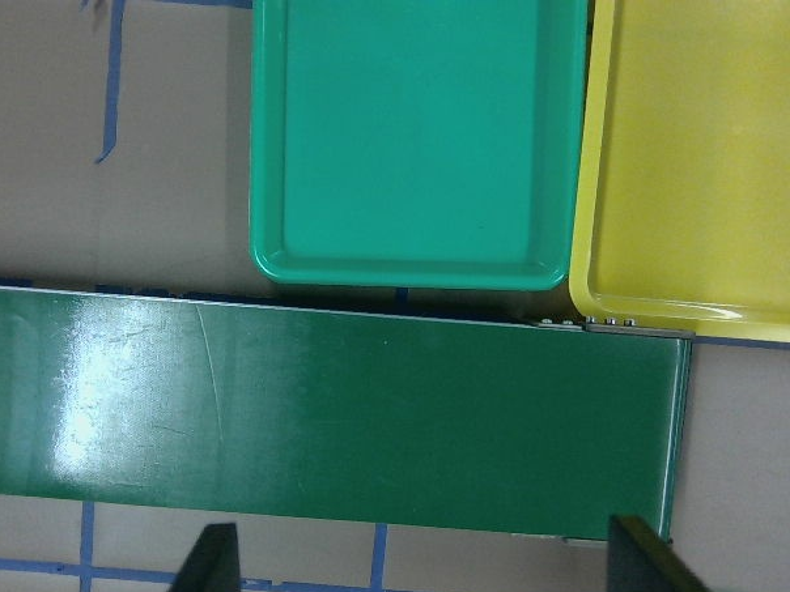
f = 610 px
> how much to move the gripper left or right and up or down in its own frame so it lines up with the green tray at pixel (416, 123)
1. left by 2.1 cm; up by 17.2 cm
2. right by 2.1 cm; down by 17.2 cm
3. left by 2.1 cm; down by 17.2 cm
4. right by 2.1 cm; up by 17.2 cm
4. right by 2.1 cm; up by 17.2 cm
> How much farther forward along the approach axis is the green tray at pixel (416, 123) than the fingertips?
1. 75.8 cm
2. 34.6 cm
2. 34.6 cm
